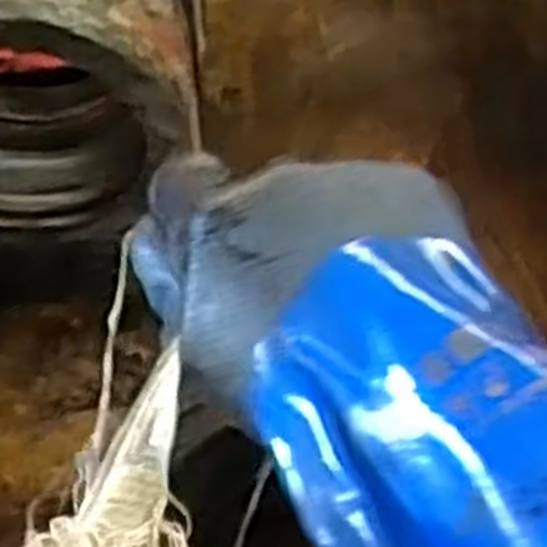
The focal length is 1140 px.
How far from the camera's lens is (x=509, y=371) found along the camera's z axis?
0.299 metres

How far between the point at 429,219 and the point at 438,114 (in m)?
0.617

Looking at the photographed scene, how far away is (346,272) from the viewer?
0.325m

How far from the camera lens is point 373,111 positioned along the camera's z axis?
95.5 centimetres

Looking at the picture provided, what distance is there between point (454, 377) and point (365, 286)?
0.127 feet

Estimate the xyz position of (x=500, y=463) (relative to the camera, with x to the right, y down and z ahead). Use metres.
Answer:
(0.058, 0.049, 0.288)

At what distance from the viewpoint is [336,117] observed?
0.961 m

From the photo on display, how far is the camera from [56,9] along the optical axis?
62.7 centimetres

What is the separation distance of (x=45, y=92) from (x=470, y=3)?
40.6 cm

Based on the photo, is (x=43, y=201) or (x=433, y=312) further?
(x=43, y=201)

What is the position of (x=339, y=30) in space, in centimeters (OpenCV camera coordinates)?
(5.8, -21.0, 101.3)

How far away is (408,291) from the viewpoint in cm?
31.8

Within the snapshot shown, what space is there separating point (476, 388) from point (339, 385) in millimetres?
41

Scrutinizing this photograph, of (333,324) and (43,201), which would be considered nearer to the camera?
(333,324)

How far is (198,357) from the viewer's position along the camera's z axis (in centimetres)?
34.6

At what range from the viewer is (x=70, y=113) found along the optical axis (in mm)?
819

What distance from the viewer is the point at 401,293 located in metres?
0.318

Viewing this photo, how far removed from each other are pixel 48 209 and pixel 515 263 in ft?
1.171

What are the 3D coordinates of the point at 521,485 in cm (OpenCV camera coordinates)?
(6.2, 5.3, 28.3)

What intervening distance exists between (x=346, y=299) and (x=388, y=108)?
653 mm
